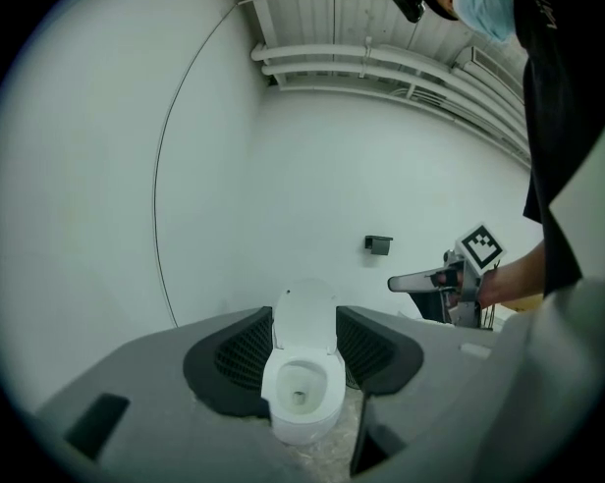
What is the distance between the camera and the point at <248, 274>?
Roughly 118.9 cm
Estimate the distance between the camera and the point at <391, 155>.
Roughly 105.6 cm
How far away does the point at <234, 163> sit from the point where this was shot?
Roughly 102.0 cm
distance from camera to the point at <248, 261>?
Roughly 118.9 cm
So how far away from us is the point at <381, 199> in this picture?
Roughly 107.2 cm
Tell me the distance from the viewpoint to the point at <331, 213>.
Roughly 111.7 cm
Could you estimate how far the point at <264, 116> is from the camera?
Roughly 118.3 cm
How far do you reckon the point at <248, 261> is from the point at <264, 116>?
Roughly 140.6 cm
